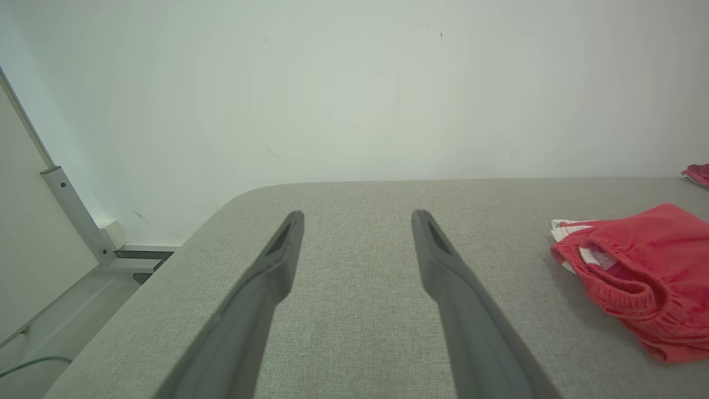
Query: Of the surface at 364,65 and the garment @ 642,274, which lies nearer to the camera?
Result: It looks like the garment @ 642,274 is nearer.
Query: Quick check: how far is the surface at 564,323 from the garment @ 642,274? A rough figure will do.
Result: The distance is about 7 cm.
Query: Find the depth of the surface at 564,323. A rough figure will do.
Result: Maybe 23 cm.
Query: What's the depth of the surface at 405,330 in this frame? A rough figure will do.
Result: Close to 24 cm.
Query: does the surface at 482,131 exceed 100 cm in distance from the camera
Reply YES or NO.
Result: NO
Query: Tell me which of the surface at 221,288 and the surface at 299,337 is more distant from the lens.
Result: The surface at 221,288 is more distant.
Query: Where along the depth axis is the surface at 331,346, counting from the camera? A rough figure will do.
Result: The surface at 331,346 sits about 23 cm away.
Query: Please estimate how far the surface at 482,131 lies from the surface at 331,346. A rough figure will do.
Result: approx 58 cm
